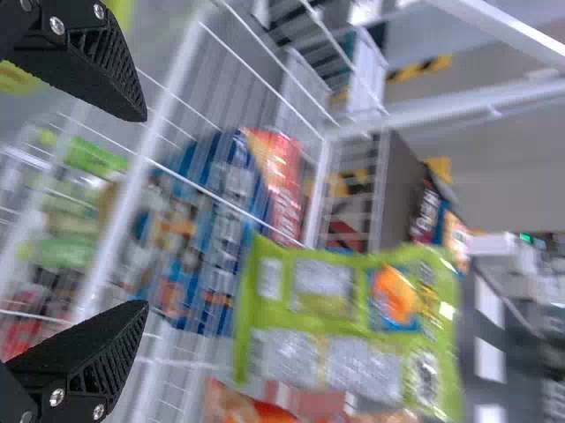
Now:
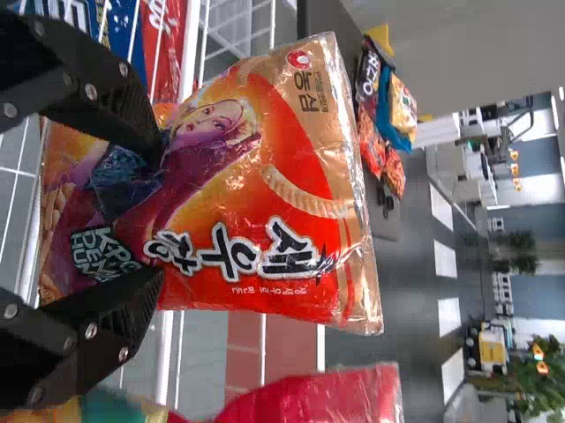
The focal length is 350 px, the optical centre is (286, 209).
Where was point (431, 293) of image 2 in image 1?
[470, 396]
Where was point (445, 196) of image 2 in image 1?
[494, 289]
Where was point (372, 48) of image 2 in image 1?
[432, 183]
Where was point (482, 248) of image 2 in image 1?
[534, 351]
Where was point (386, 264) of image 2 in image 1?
hidden
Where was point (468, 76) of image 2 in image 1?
[525, 208]
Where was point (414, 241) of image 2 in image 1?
[456, 336]
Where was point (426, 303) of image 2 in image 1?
[464, 408]
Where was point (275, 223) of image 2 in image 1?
out of view
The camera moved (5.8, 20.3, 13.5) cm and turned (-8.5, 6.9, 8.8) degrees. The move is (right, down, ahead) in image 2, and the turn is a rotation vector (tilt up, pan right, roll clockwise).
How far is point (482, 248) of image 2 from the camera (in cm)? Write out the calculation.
Match in image 1: (534, 351)
Lens distortion: small
Corrected for the turn = (534, 351) rotated by (8.5, -6.9, -8.8) degrees = (480, 254)
Disparity in y = 254 - 248 = 6 px, too small to triangulate
Estimated depth ≈ 819.9 cm
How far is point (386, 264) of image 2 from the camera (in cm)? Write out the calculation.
Match in image 1: hidden, so can't triangulate
Estimated depth ≈ 349.9 cm
